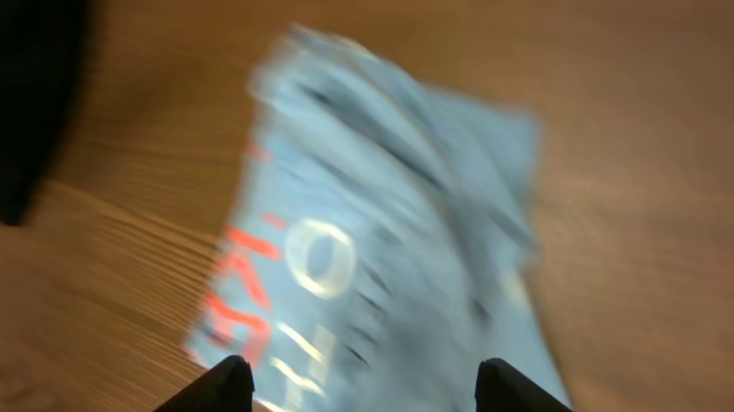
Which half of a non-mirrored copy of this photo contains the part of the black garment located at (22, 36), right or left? left
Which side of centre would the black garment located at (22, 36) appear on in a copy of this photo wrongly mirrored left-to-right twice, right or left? left
